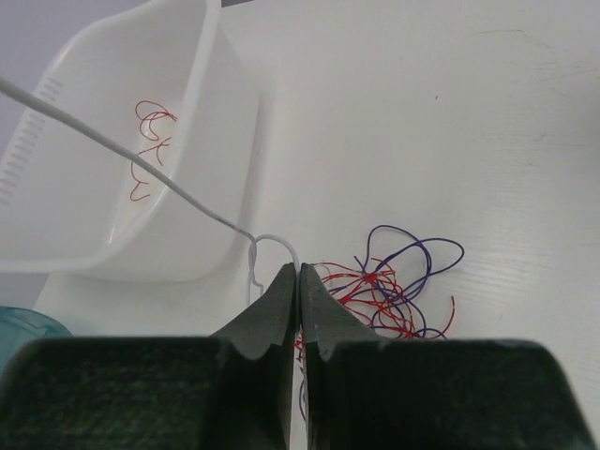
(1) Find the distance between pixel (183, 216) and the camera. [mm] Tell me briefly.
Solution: I'd say 331 mm.
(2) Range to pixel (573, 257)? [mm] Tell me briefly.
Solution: About 286 mm.
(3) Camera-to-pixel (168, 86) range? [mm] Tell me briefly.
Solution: It's 547 mm away.
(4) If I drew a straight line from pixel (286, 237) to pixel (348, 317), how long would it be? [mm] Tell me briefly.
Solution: Straight line: 313 mm.
